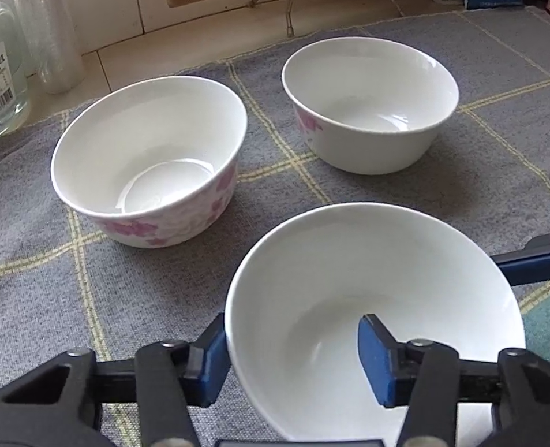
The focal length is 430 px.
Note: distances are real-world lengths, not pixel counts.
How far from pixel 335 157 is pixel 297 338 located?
11.8 centimetres

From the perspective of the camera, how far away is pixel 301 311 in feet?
0.569

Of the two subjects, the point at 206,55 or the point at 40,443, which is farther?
the point at 206,55

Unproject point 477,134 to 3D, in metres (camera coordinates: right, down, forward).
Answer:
(0.153, -0.067, 0.295)

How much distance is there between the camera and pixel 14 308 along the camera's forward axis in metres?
0.211

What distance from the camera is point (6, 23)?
0.283 metres

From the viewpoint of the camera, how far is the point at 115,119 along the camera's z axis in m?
0.249

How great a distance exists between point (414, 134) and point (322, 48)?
0.104m

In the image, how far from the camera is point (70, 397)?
0.257 feet

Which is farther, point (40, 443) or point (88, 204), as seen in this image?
point (88, 204)

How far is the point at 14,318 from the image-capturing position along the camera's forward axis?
0.207 metres

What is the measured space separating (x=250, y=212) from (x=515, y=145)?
0.206 meters

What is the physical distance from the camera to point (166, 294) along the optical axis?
0.708ft

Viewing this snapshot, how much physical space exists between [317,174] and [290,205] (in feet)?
0.106

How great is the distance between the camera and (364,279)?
0.180m

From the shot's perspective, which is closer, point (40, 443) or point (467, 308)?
point (40, 443)

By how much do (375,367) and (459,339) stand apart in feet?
0.212

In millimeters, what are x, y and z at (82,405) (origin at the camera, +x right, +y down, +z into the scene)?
(-40, 38, 78)

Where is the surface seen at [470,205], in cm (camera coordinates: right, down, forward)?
(12.2, -1.1, 24.9)

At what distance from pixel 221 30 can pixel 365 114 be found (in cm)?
20.6

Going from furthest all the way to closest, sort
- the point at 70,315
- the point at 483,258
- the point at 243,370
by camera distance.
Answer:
1. the point at 70,315
2. the point at 483,258
3. the point at 243,370

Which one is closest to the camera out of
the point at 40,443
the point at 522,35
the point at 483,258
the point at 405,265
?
the point at 40,443

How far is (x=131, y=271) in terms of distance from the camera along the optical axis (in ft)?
0.743
